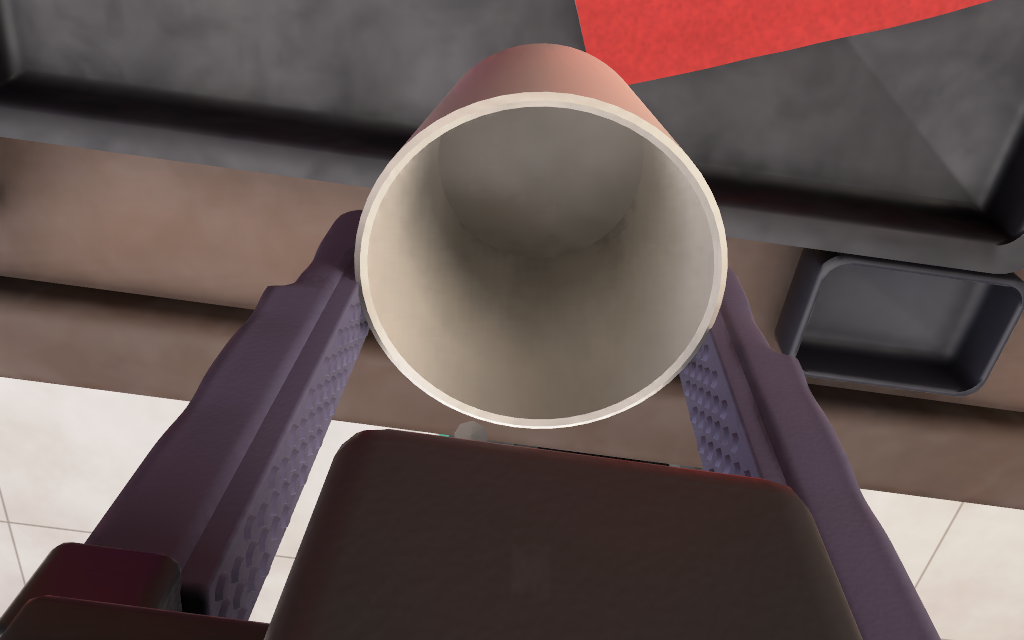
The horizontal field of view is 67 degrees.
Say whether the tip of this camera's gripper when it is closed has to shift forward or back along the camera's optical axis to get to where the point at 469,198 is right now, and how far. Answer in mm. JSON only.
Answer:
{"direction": "forward", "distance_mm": 26}

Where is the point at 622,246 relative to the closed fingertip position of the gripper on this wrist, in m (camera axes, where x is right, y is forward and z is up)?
(0.022, 0.018, 0.007)

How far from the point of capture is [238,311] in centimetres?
37.1

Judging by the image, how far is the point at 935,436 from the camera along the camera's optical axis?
370mm

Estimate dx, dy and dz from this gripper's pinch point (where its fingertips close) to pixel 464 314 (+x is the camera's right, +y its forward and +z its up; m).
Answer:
(-0.015, 0.001, -0.010)

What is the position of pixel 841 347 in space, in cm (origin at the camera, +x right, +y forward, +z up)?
(15.4, 36.4, -1.3)

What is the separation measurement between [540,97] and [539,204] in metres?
0.076

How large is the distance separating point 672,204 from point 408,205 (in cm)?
5.5

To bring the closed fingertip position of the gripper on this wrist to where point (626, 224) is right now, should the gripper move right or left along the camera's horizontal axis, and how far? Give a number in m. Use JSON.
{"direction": "right", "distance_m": 0.024}

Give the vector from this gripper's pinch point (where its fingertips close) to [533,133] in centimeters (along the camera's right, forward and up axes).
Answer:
(0.1, 1.7, 3.4)

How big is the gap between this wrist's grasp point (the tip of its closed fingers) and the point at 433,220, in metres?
0.029

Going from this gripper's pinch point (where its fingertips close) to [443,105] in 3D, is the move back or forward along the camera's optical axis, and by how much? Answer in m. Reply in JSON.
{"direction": "back", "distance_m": 0.029}

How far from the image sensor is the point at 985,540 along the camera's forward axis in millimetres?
1462

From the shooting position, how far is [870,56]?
297 mm

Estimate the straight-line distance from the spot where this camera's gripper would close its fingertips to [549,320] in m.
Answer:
0.014

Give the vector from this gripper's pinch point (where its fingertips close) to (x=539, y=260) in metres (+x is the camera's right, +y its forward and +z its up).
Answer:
(0.003, 0.032, 0.004)

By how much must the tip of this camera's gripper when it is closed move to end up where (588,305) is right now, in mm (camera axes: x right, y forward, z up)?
(13, 9, -8)

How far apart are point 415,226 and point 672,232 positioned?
2.14 inches

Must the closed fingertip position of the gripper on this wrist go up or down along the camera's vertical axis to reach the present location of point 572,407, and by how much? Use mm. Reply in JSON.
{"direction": "down", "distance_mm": 28}

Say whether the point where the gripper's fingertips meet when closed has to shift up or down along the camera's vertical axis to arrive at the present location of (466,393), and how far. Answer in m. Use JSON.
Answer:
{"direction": "down", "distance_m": 0.025}
